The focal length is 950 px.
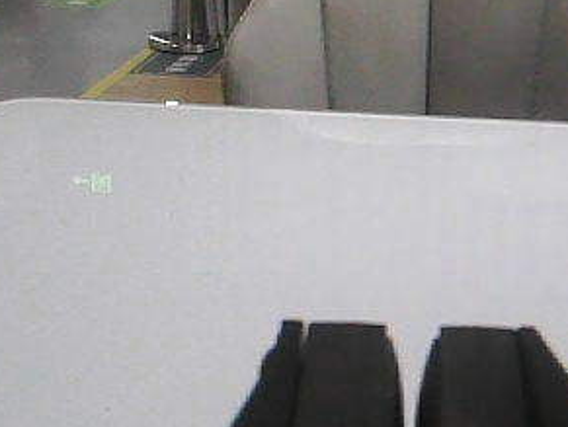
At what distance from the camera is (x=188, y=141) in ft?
2.645

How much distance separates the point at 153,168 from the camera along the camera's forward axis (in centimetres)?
75.0

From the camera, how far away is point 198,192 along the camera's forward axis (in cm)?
70.5

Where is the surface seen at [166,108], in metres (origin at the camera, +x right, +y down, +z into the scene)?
(-0.105, -0.096, 0.890)

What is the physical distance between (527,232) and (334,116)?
0.288m

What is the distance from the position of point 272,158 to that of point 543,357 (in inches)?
26.50

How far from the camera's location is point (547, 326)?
0.520 metres

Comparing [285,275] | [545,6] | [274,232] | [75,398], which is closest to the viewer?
[75,398]

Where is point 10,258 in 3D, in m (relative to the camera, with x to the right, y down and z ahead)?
(-0.162, 0.026, 0.608)

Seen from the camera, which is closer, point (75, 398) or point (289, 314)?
point (75, 398)

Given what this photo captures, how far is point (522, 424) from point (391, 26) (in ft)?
3.477

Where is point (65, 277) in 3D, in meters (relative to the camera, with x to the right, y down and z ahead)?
(-0.126, 0.037, 0.586)

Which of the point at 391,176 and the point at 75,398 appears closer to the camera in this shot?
the point at 75,398

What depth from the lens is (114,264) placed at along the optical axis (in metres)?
0.601

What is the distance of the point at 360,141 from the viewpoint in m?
0.809

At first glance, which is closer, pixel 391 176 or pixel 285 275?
pixel 285 275

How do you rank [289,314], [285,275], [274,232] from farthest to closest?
[274,232] → [285,275] → [289,314]

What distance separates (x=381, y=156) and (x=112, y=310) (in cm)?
30.0

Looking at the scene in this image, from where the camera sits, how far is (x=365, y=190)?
0.708 metres

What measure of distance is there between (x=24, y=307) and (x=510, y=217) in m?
0.321

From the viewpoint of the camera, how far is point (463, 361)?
0.328 feet

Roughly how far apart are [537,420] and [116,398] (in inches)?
15.75

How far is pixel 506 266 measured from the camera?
0.591 meters
